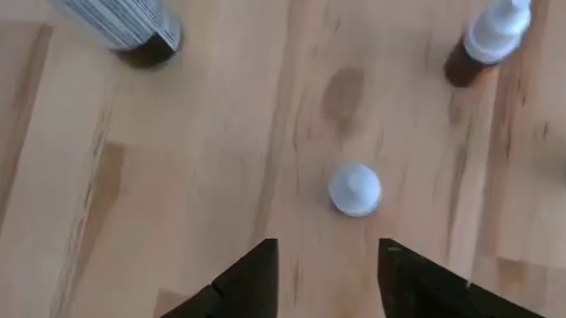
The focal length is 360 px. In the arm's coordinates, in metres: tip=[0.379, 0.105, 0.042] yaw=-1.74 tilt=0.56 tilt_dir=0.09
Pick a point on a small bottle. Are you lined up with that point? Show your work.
Small bottle: at (491, 40)
Spot straight below the gripper: (338, 252)
Gap right in the image ≈ 0.055 m
Gap up in the image ≈ 0.071 m
Image right, in the arm's axes = (cos(yaw), sin(yaw)) = (cos(-1.74), sin(-1.74)) = (-0.168, -0.986)
Image up, in the arm's axes = (-sin(yaw), cos(yaw)) = (0.986, -0.168)
Move = gap right * image right + gap up * image up = 0.055 * (-0.168, -0.986) + 0.071 * (0.986, -0.168) = (0.061, -0.066) m
Target = tip + move = (0.379, 0.105) + (0.061, -0.066) = (0.440, 0.039) m
Distance to move = sqrt(0.061^2 + (-0.066)^2) = 0.090 m
Lined up (within 0.02 m)? 0.090 >= 0.02, so no
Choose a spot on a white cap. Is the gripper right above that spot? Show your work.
White cap: at (354, 186)
Spot straight below the gripper: (338, 252)
Gap right in the image ≈ 0.007 m
Gap up in the image ≈ 0.020 m
Image right, in the arm's axes = (cos(yaw), sin(yaw)) = (cos(-1.74), sin(-1.74)) = (-0.168, -0.986)
Image up, in the arm's axes = (-sin(yaw), cos(yaw)) = (0.986, -0.168)
Move = gap right * image right + gap up * image up = 0.007 * (-0.168, -0.986) + 0.020 * (0.986, -0.168) = (0.019, -0.010) m
Target = tip + move = (0.379, 0.105) + (0.019, -0.010) = (0.398, 0.095) m
Distance to move = sqrt(0.019^2 + (-0.010)^2) = 0.021 m
Lined up (within 0.02 m)? 0.021 >= 0.02, so no
